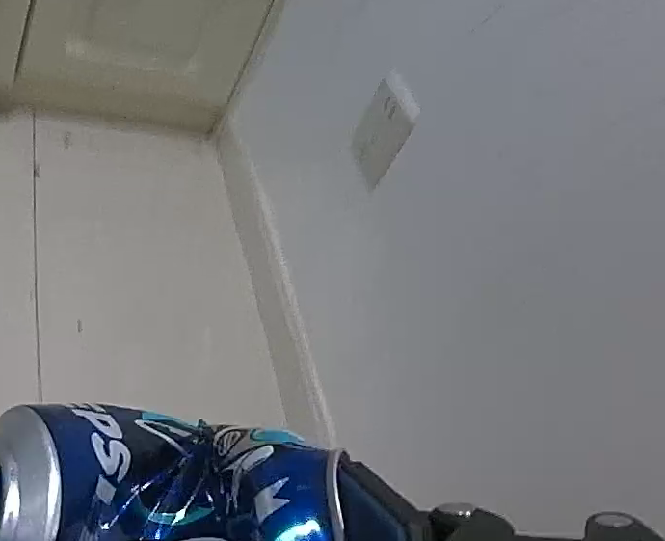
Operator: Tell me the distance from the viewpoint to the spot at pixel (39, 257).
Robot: about 0.869 m
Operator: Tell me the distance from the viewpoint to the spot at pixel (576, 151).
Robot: about 0.555 m
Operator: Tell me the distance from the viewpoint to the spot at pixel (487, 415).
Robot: about 0.615 m
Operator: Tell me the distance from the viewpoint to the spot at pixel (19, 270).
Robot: about 0.841 m
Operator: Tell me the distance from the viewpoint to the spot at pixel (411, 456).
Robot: about 0.696 m
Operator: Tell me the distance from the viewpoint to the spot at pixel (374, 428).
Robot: about 0.750 m
